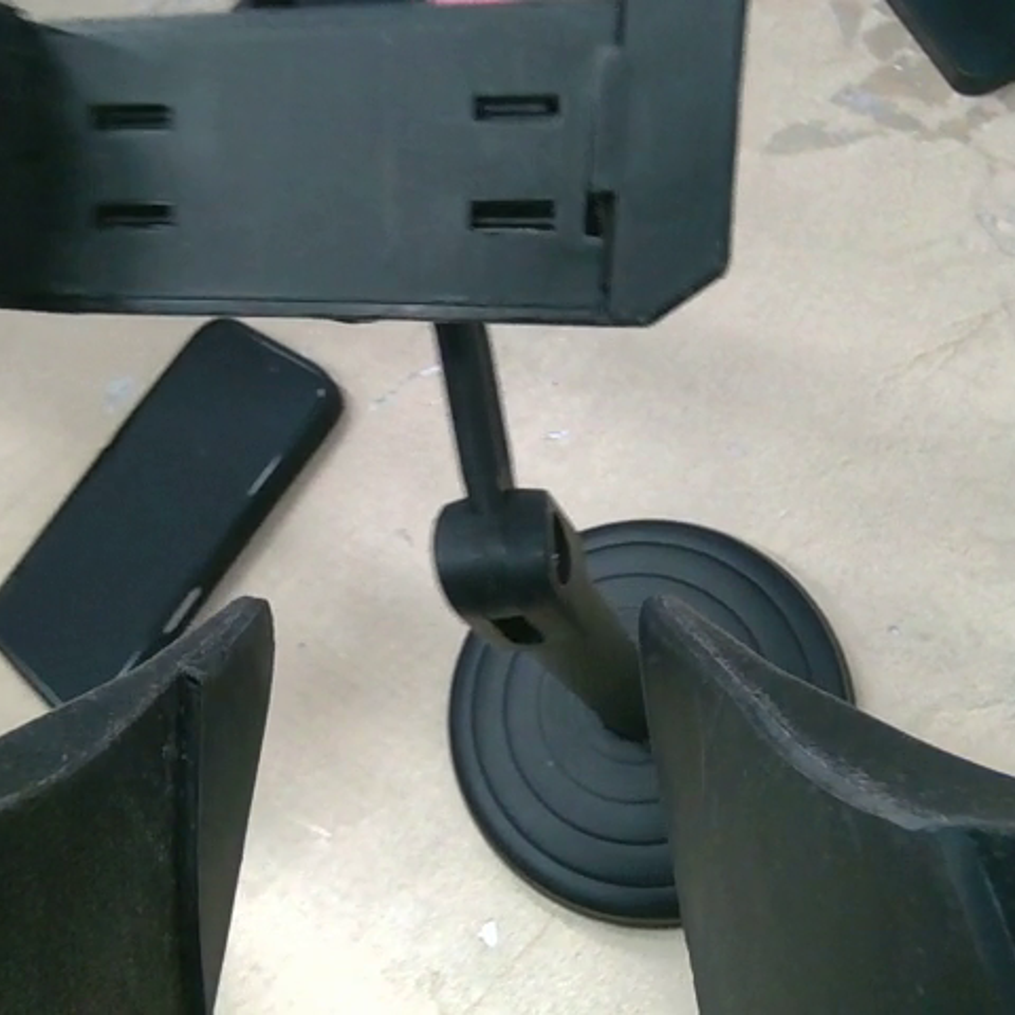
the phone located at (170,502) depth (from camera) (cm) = 33.0
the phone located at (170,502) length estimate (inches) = 5.8
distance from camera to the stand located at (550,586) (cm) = 12.9
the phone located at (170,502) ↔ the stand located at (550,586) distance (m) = 0.233
